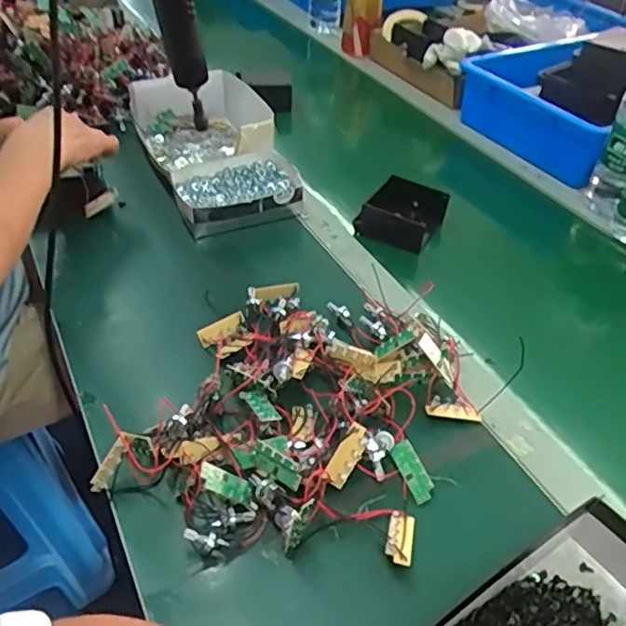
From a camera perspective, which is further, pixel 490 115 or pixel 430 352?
pixel 490 115

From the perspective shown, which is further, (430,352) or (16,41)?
(16,41)

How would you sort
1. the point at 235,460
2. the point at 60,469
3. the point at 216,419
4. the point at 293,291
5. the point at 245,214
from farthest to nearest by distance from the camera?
the point at 60,469, the point at 245,214, the point at 293,291, the point at 216,419, the point at 235,460

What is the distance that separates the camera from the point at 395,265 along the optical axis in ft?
2.387

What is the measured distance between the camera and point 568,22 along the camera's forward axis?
1.104 metres

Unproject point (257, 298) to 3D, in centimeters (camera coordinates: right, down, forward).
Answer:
(-5.6, -1.5, 59.8)

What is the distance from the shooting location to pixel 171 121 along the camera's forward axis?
860mm

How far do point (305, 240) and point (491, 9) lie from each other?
30.66 inches

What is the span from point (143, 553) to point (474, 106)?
0.798m

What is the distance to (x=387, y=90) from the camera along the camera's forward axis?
116.3 cm

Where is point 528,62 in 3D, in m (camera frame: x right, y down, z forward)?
(0.350, -0.406, 0.961)

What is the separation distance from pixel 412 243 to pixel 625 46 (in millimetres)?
522

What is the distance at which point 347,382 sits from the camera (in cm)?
47.6

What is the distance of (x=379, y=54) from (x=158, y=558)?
1020 millimetres

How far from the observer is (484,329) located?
2.906ft

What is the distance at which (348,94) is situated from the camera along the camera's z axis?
1222 mm

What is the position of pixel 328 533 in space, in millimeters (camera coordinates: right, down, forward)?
(11, 159, 426)

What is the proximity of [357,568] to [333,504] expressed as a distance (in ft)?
0.159

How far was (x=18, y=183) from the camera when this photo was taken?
0.521m

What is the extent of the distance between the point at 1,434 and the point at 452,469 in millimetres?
577

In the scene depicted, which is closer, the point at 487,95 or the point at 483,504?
the point at 483,504

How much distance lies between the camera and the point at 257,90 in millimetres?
904

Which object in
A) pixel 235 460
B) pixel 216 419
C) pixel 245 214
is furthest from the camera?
pixel 245 214
